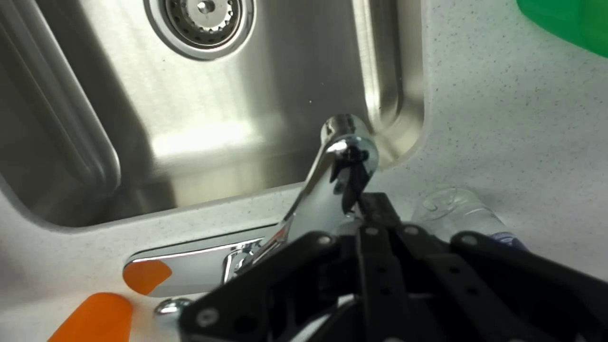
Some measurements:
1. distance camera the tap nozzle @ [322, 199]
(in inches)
Close to 6.6 inches.
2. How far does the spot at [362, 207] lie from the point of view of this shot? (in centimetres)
Somewhere near 15.4 centimetres.
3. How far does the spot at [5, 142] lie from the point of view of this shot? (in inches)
Maybe 13.0 inches.
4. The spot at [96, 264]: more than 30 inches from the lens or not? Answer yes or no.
no
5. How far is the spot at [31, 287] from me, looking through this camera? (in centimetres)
36.2 centimetres from the camera.
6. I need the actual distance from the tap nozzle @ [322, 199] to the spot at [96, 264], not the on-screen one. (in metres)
Straight line: 0.298 metres.
